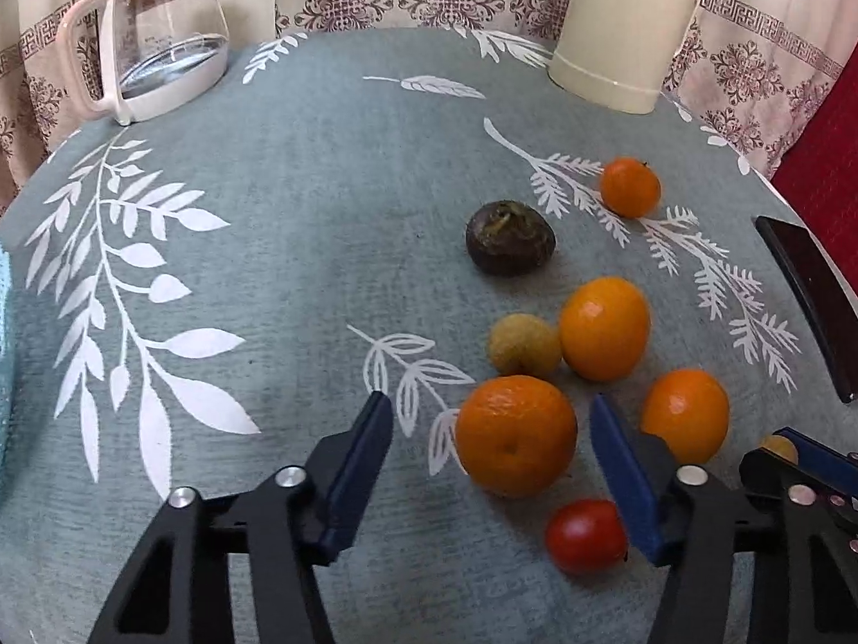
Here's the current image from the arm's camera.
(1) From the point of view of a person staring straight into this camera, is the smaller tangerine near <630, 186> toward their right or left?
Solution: left
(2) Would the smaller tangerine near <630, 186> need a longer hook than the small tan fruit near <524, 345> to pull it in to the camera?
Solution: yes
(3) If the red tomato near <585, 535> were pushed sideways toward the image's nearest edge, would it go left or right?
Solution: right
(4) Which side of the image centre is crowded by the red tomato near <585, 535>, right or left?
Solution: right
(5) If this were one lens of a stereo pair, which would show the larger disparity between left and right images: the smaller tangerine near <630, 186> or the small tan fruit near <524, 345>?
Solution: the small tan fruit
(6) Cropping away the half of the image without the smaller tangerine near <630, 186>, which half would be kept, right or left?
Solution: right
